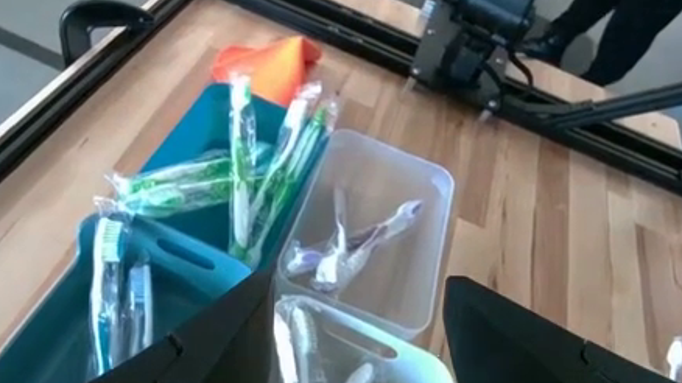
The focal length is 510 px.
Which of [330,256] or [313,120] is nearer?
[330,256]

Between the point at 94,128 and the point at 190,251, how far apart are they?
0.216 m

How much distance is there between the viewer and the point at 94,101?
51.5 cm

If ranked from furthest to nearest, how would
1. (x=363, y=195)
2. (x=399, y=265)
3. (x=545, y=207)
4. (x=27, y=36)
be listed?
1. (x=27, y=36)
2. (x=545, y=207)
3. (x=363, y=195)
4. (x=399, y=265)

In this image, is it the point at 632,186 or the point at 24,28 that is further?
the point at 24,28

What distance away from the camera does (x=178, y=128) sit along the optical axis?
44.5cm

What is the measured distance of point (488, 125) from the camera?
675 mm

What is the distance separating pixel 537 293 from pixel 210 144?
369 mm

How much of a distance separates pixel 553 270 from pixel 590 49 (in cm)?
212.8

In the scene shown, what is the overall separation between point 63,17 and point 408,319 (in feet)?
1.575

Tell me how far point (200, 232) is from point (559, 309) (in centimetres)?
36.3

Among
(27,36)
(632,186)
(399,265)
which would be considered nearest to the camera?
(399,265)

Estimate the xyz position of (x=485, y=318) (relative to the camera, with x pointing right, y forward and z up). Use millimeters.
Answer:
(24, 85, -21)

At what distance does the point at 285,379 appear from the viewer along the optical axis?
0.321 meters

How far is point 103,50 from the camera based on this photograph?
543 millimetres

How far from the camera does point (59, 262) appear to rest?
15.62 inches

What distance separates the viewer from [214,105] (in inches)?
19.63

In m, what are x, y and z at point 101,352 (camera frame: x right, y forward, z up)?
(-0.156, 0.316, -0.105)

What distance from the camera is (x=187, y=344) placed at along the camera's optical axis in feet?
0.232

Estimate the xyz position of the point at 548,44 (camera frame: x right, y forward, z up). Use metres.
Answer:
(0.940, 2.361, 0.665)

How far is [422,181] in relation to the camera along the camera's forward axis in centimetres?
51.0

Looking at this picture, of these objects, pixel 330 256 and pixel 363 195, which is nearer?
pixel 330 256

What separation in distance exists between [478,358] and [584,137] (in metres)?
0.679
